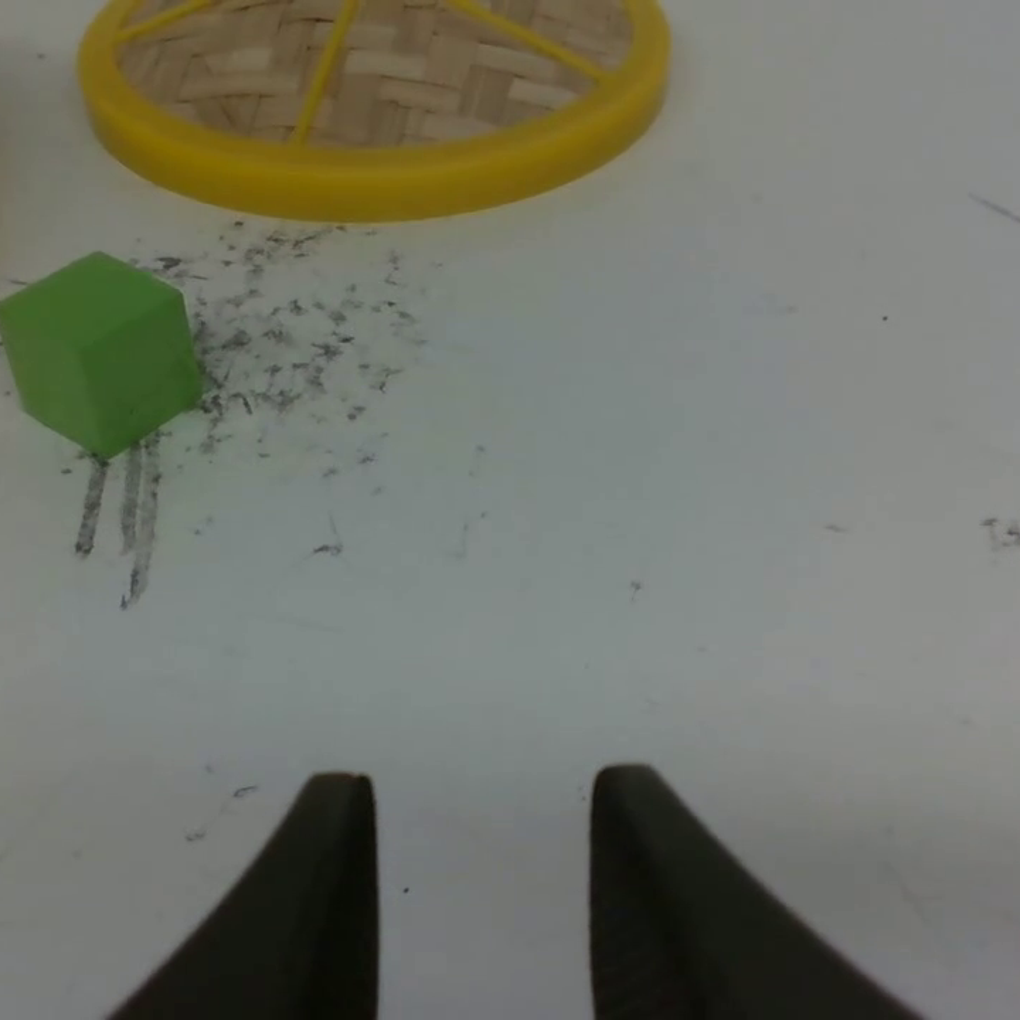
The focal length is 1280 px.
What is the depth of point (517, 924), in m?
0.234
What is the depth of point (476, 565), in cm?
30.1
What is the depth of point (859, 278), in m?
0.382
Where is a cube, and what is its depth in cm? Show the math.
Location: (101, 349)
Endpoints: (61, 269), (147, 437)
Apparent size = sqrt((147 - 61)^2 + (437 - 269)^2) = 189 px
Real size ≈ 4.8 cm
Depth = focal length * real size / apparent size = 1280 * 4.8 / 189 = 32.5 cm
